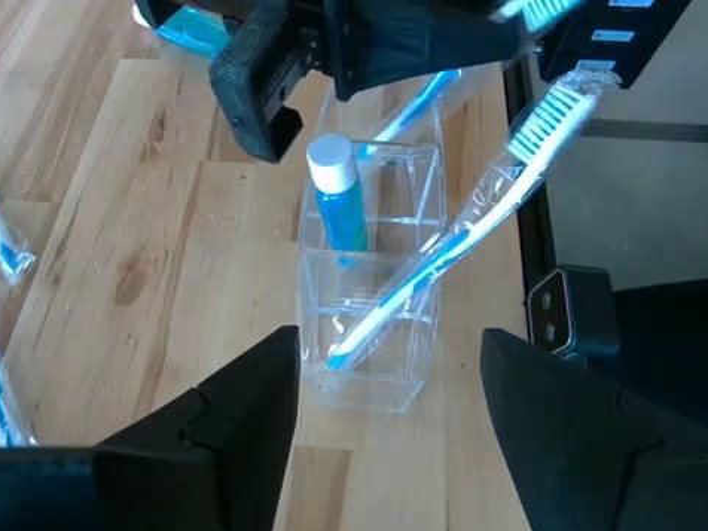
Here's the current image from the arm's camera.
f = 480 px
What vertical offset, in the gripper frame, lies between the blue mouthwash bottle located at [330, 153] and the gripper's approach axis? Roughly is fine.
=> From the hand camera's perspective, the blue mouthwash bottle located at [330, 153] is offset from the gripper centerline by 0.03 m up.
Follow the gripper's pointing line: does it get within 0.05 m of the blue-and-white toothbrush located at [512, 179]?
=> No
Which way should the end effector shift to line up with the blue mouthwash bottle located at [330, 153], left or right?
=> To bring the tool in line with the blue mouthwash bottle located at [330, 153], nudge it left.
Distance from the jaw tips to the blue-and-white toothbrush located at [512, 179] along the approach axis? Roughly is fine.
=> Along the gripper's pointing direction, the blue-and-white toothbrush located at [512, 179] lies ahead of the fingertips by 0.09 m.
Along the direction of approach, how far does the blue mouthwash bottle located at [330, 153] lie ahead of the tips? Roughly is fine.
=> The along-axis distance from the fingertips to the blue mouthwash bottle located at [330, 153] works out to 0.14 m.
